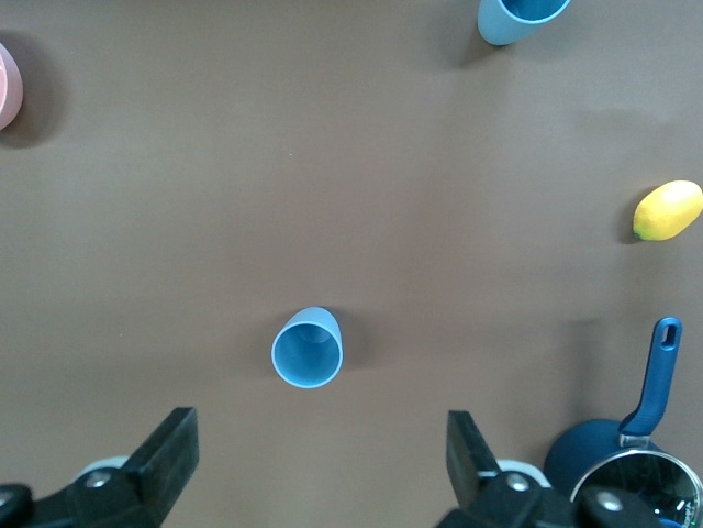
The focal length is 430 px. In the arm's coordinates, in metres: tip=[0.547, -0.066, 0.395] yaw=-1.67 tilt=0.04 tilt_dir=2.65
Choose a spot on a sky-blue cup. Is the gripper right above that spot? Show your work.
Sky-blue cup: at (305, 351)
Going straight down, the gripper lands at: (347, 266)
Error right in the image ≈ -0.054 m
Error up in the image ≈ -0.105 m
Image right, in the arm's axes = (cos(yaw), sin(yaw)) = (cos(-1.67), sin(-1.67)) = (-0.099, -0.995)
Image up, in the arm's axes = (-sin(yaw), cos(yaw)) = (0.995, -0.099)
Move = error right * image right + error up * image up = -0.054 * (-0.099, -0.995) + (-0.105) * (0.995, -0.099) = (-0.099, 0.064) m
Goal = tip + move = (0.547, -0.066) + (-0.099, 0.064) = (0.448, -0.002) m
Length of the move = sqrt((-0.099)^2 + 0.064^2) = 0.118 m
Lined up (within 0.02 m)? 0.118 >= 0.02, so no
